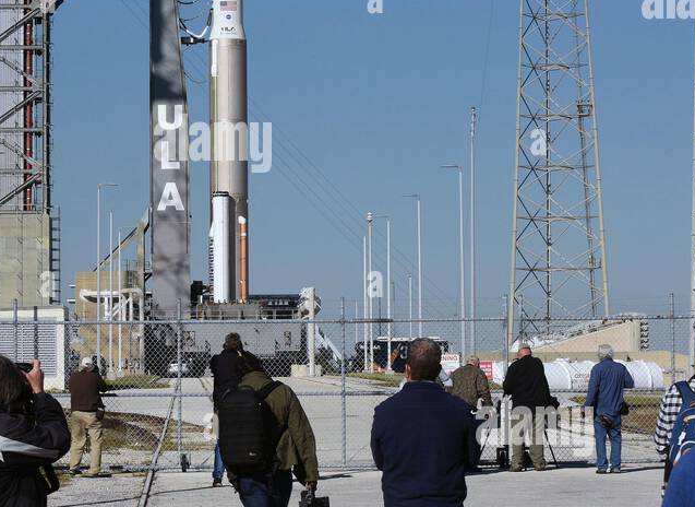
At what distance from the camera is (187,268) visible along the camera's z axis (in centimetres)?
5716

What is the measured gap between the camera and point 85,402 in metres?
21.7

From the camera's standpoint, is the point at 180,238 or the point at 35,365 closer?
the point at 35,365

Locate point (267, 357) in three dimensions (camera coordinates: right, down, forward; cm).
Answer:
(-301, 393, 5803)

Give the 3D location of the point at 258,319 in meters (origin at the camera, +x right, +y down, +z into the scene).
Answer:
(-3.32, 2.45, 56.94)

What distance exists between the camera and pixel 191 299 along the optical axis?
59.4m

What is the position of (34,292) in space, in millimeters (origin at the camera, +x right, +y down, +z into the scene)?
(-12552, 1574, 60927)

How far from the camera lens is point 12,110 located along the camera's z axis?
6131 centimetres

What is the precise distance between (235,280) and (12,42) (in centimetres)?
1423

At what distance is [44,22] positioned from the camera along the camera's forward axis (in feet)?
202

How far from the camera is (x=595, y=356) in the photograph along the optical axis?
58692mm

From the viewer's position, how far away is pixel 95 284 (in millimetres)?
65900

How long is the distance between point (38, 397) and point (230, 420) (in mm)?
1963

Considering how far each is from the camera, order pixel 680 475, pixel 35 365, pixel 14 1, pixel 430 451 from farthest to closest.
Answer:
pixel 14 1
pixel 35 365
pixel 430 451
pixel 680 475

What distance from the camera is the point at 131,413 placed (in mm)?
41313

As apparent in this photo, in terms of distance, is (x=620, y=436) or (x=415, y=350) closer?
(x=415, y=350)

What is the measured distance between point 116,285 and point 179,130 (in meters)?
10.3

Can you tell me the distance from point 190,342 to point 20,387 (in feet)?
165

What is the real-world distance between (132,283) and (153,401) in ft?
61.7

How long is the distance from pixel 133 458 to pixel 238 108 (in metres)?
28.8

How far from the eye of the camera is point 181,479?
2344 cm

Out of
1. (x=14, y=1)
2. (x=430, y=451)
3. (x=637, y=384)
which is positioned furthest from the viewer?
(x=14, y=1)
